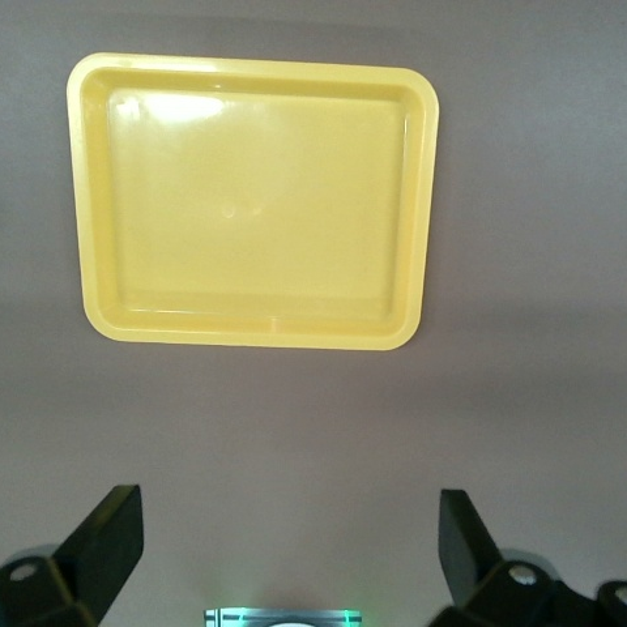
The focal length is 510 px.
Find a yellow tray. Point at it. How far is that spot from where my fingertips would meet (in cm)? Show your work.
Where the fingertips would meet: at (296, 499), depth ≈ 16.4 cm
Yellow tray: at (255, 197), depth ≈ 50.1 cm
Ahead = object depth - fingertip depth = 50.1 - 16.4 = 33.7 cm
Right of the fingertips ≈ -6.3 cm
Down from the fingertips ≈ -17.6 cm
Distance = √(ahead² + right² + down²) = √(33.7² + (-6.3)² + (-17.6)²) = 38.5 cm
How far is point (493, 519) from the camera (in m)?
0.60
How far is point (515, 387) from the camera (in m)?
0.56
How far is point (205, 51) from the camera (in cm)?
46.6
